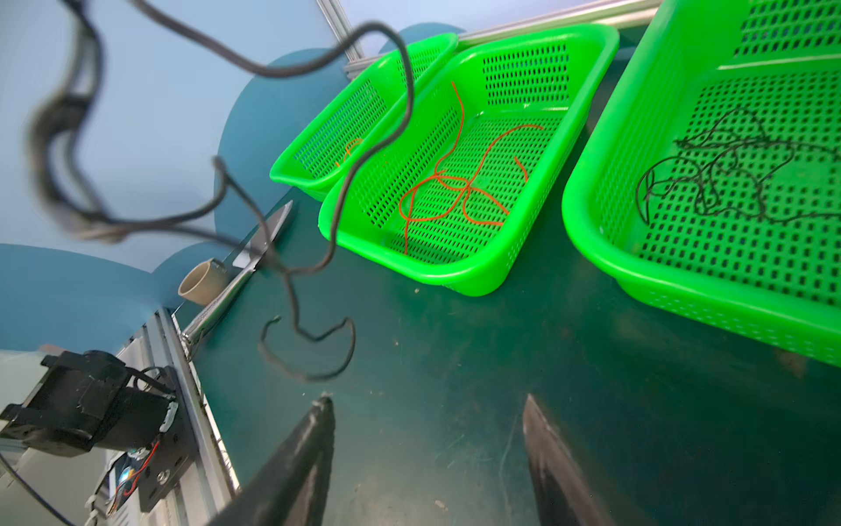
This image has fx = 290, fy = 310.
(1) After going 9.2 in forward, am I still short of the green perforated plastic basket at (740, 269)?
Solution: No
(2) Align with the green perforated plastic basket at (740, 269): left or right?
Solution: right
